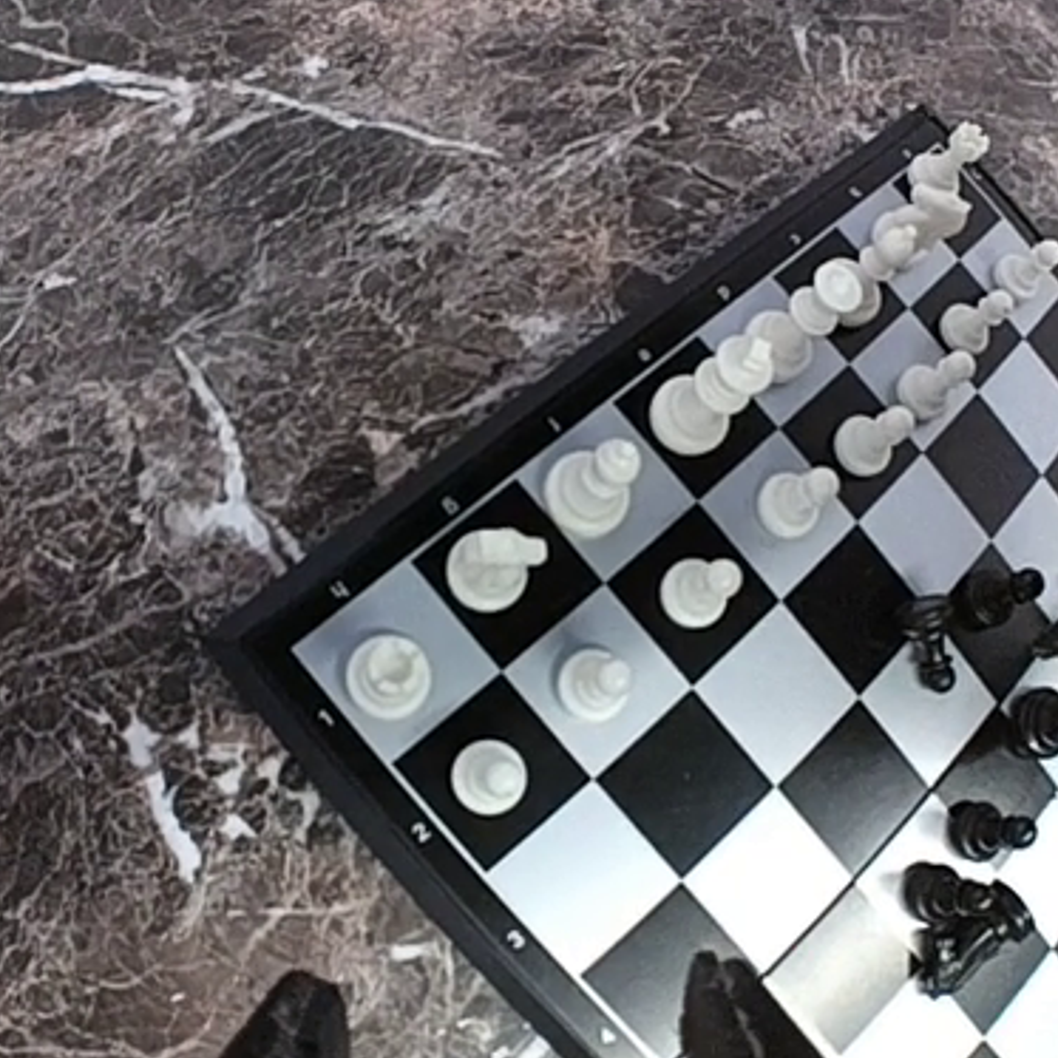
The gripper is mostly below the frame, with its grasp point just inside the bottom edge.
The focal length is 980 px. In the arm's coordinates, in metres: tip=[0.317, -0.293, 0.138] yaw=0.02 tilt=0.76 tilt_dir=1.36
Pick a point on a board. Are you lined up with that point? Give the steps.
Board: pixel (741, 818)
Spot straight below the gripper: (405, 905)
Offset right in the picture: about 0.077 m
Offset up in the picture: about 0.016 m
Picture right, in the arm's axes = (cos(yaw), sin(yaw)) = (cos(0.02), sin(0.02)) = (1.000, 0.020)
Picture up, in the arm's axes = (-sin(yaw), cos(yaw)) = (-0.020, 1.000)
Move = offset right * picture right + offset up * picture up = 0.077 * (1.000, 0.020) + 0.016 * (-0.020, 1.000) = (0.077, 0.018) m
New position = tip + move = (0.317, -0.293) + (0.077, 0.018) = (0.394, -0.275) m
Distance to move = sqrt(0.077^2 + 0.018^2) = 0.079 m
Lined up (within 0.02 m)? 0.079 >= 0.02, so no
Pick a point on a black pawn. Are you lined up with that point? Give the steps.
Black pawn: pixel (982, 829)
Spot straight below the gripper: (405, 905)
Offset right in the picture: about 0.141 m
Offset up in the picture: about 0.008 m
Picture right, in the arm's axes = (cos(yaw), sin(yaw)) = (cos(0.02), sin(0.02)) = (1.000, 0.020)
Picture up, in the arm's axes = (-sin(yaw), cos(yaw)) = (-0.020, 1.000)
Move = offset right * picture right + offset up * picture up = 0.141 * (1.000, 0.020) + 0.008 * (-0.020, 1.000) = (0.141, 0.011) m
New position = tip + move = (0.317, -0.293) + (0.141, 0.011) = (0.458, -0.282) m
Distance to move = sqrt(0.141^2 + 0.011^2) = 0.141 m
Lined up (within 0.02 m)? 0.141 >= 0.02, so no
